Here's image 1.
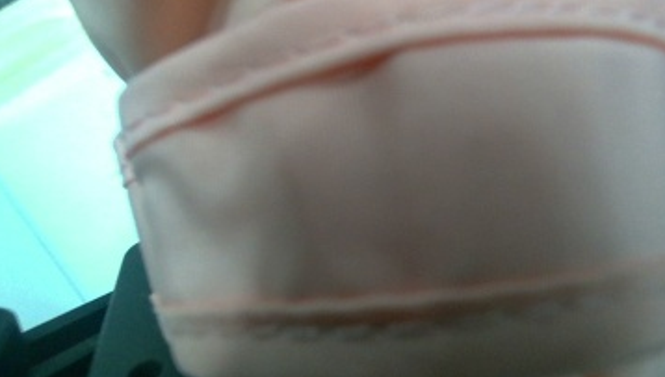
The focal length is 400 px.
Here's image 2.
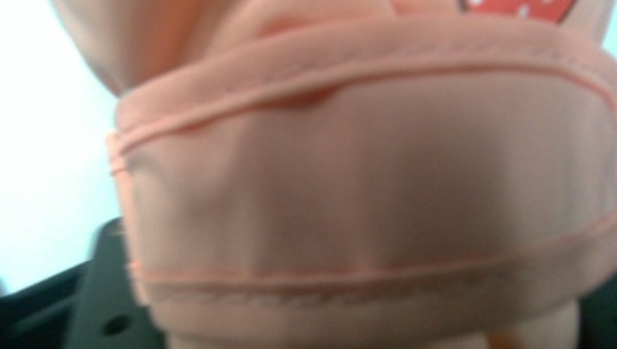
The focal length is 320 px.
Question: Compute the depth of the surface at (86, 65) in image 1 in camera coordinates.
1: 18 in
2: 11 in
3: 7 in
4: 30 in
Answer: 2: 11 in

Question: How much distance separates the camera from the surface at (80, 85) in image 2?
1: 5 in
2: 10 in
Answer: 1: 5 in

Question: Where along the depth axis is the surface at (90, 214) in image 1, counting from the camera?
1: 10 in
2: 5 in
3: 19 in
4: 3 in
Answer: 1: 10 in

